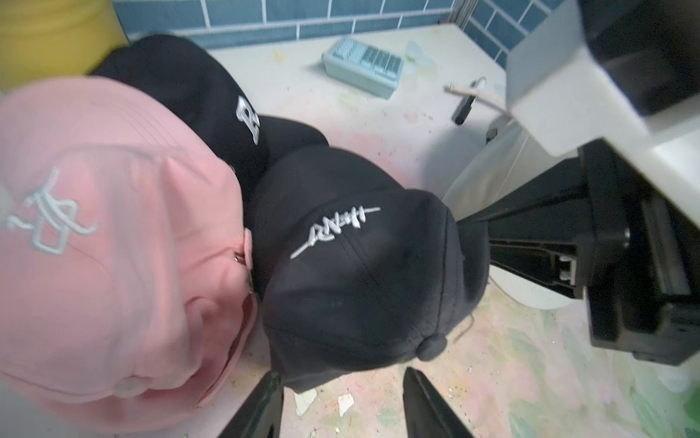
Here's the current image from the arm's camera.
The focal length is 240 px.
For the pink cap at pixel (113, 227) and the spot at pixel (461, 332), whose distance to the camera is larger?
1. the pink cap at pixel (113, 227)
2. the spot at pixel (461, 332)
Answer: 2. the spot at pixel (461, 332)
